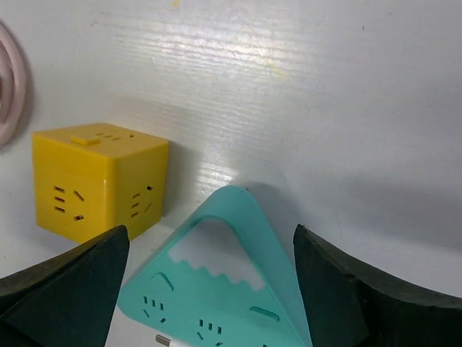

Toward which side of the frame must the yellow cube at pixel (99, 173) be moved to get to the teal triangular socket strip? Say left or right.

right

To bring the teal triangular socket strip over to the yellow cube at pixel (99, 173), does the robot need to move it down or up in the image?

up

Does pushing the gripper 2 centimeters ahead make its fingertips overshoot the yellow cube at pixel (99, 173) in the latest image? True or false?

false

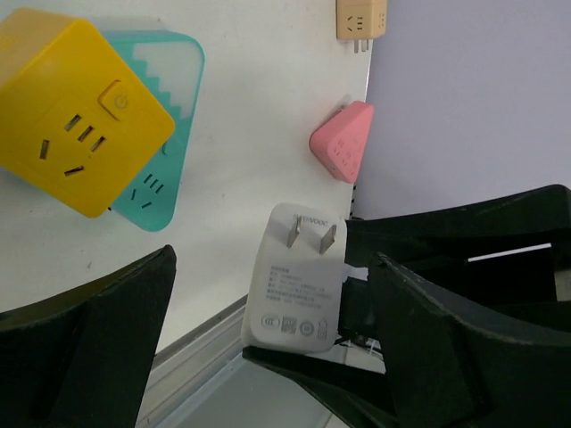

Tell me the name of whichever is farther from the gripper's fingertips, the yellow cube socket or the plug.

the yellow cube socket

